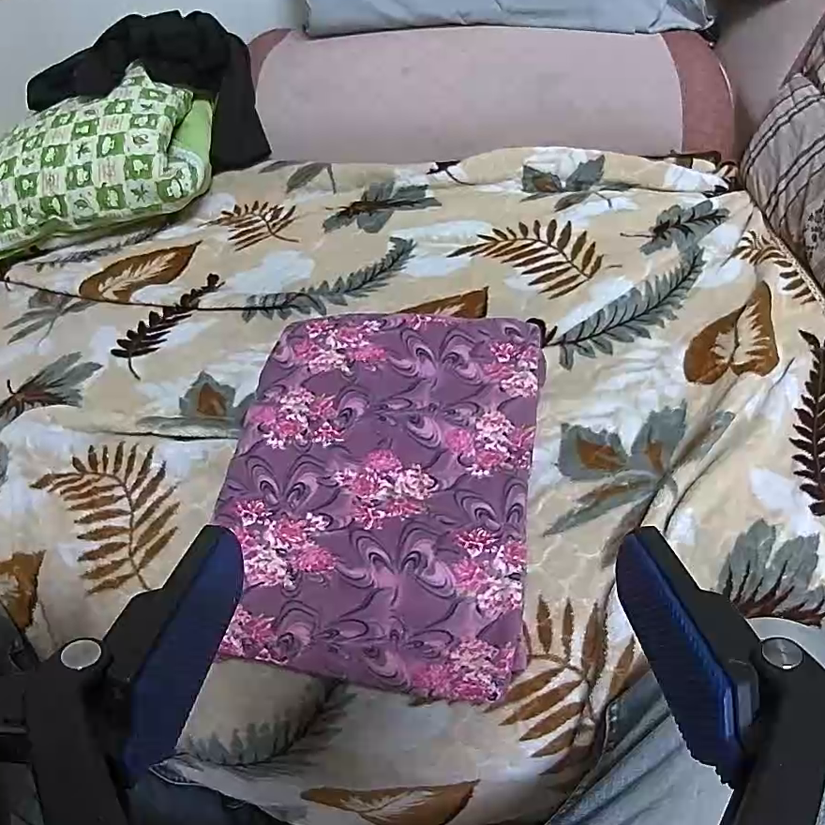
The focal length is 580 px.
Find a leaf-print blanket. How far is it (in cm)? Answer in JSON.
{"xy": [85, 383], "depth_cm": 54.6}
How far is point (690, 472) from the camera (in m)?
0.382
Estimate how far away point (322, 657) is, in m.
0.315
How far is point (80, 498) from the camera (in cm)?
43.5
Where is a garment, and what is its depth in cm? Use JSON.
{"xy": [371, 502], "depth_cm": 38.6}
